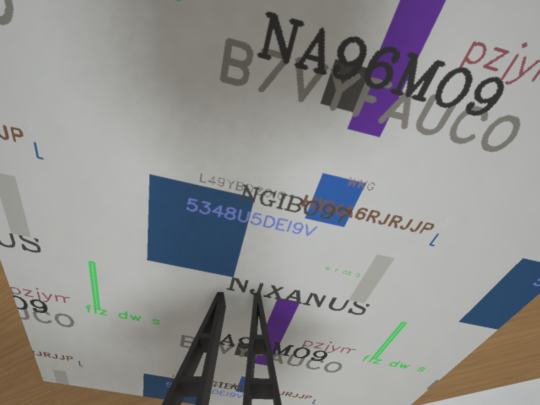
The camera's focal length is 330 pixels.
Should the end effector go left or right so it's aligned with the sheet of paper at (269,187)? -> Right!
